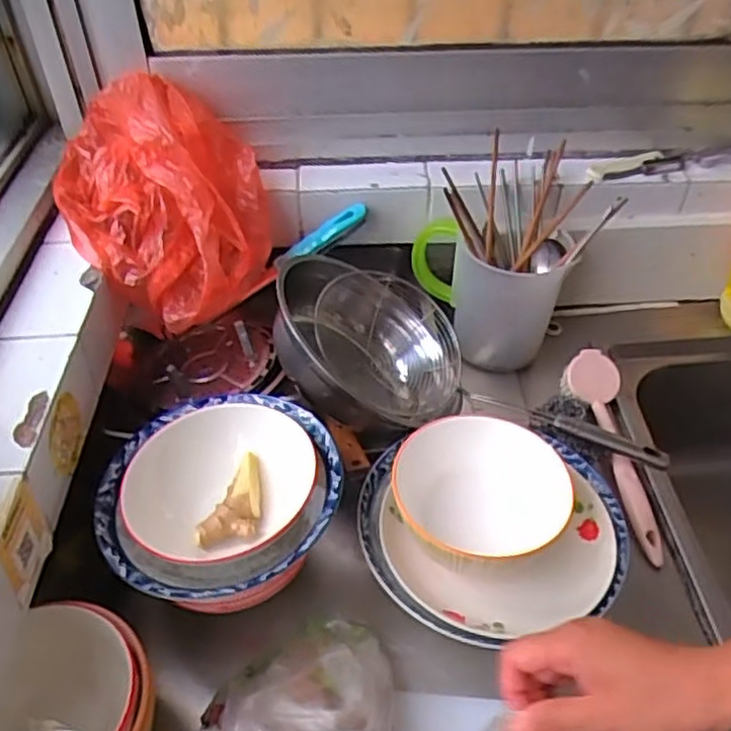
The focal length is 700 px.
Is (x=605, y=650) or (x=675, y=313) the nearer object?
(x=605, y=650)

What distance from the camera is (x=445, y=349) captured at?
76.0 centimetres

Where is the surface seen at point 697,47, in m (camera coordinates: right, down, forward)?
(0.380, -0.365, 0.805)

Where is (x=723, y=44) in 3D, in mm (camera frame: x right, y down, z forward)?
(411, -369, 807)

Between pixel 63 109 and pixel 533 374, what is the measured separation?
0.634m

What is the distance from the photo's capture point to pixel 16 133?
843 millimetres

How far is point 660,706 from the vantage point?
14.97 inches

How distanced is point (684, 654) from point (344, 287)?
1.649ft

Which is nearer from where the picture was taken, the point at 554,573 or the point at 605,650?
the point at 605,650

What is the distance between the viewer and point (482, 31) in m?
0.835

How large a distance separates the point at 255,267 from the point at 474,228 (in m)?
0.252

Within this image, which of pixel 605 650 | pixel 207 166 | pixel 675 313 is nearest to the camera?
pixel 605 650

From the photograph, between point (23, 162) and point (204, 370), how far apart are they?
0.336 metres

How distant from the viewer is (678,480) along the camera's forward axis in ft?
3.176

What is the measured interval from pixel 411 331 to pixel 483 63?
30.5 cm

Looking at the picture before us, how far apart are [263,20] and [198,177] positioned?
21.1cm

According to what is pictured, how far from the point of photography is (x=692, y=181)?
32.78 inches

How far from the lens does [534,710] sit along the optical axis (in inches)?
16.45

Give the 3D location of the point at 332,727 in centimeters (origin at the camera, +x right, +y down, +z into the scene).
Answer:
(-2.3, 25.6, 49.7)

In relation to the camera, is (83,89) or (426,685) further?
(83,89)

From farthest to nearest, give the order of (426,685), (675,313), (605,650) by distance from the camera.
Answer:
(675,313) > (426,685) > (605,650)

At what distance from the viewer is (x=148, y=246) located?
69.8 cm

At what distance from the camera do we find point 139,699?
1.652 feet
